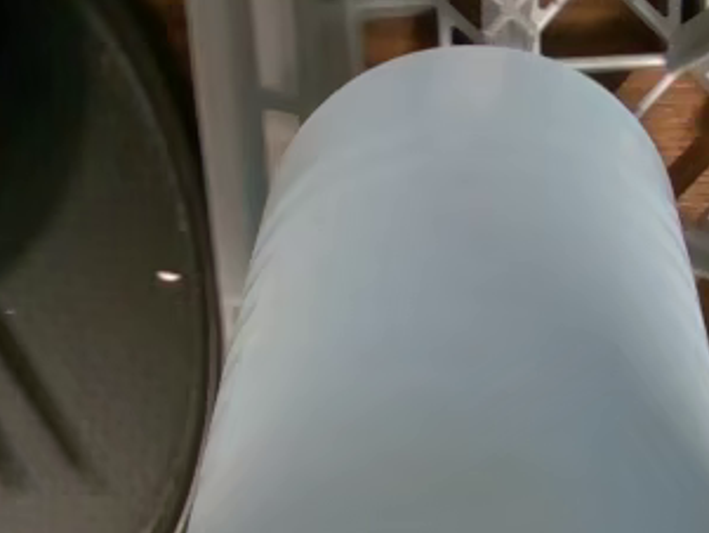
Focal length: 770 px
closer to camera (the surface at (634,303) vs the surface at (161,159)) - The surface at (634,303).
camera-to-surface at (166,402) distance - 11 inches.
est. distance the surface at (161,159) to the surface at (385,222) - 7 inches.
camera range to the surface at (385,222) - 3 inches.
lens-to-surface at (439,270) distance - 3 inches.
